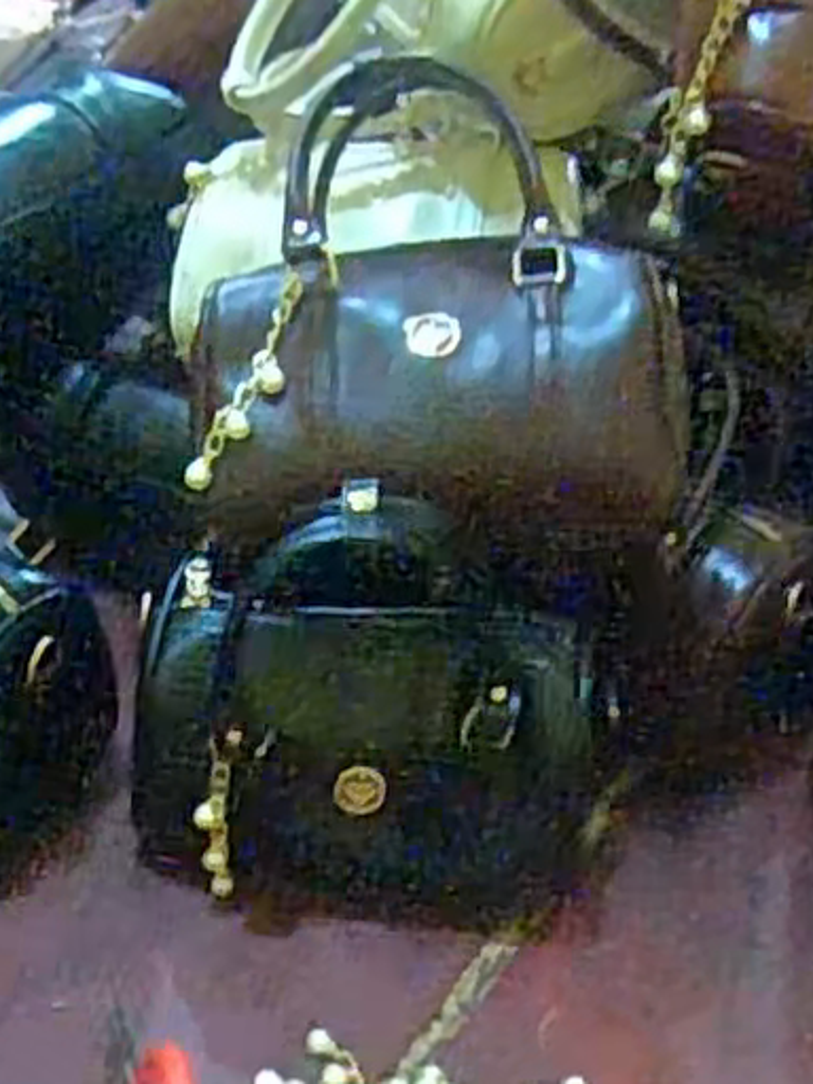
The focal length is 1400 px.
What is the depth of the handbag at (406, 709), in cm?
65.7
